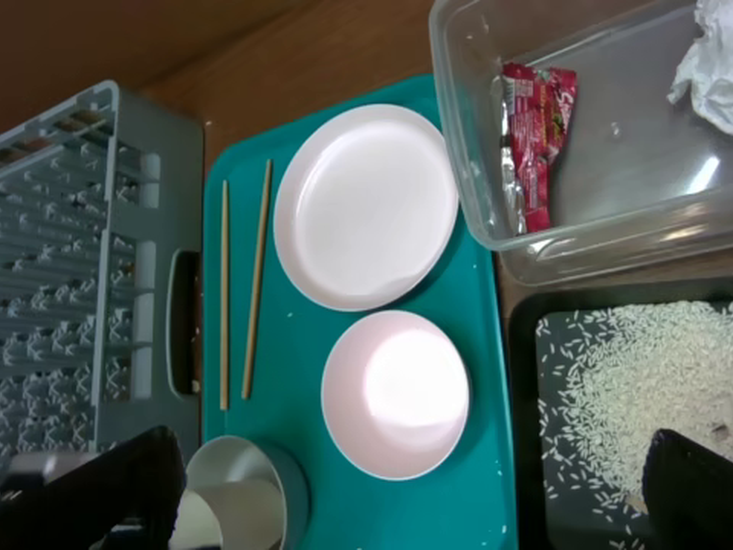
> If the gripper stays put, does the smaller dish at pixel column 396, row 384 need to shift left to align with it? (yes/no)
No.
> is the white plate at pixel column 365, row 197 on the right of the claw? (yes/no)
No.
> quick one: in the image, would the white plate at pixel column 365, row 197 go down or up to get to the smaller dish at pixel column 396, row 384?
Down.
